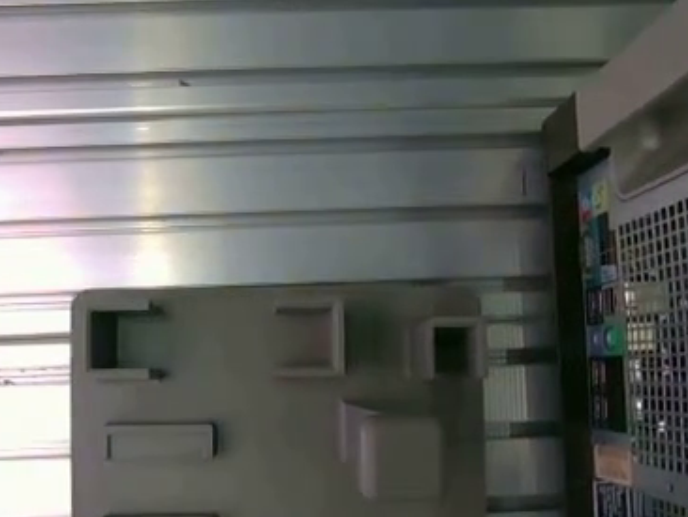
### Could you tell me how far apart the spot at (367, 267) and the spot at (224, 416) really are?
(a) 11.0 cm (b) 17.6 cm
a

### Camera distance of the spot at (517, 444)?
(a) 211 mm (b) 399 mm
b

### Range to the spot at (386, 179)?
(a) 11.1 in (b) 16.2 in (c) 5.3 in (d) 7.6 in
b

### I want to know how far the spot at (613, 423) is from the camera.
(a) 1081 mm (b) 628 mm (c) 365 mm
c

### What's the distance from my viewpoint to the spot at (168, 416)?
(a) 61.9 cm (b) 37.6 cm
b

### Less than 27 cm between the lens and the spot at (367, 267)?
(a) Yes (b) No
b

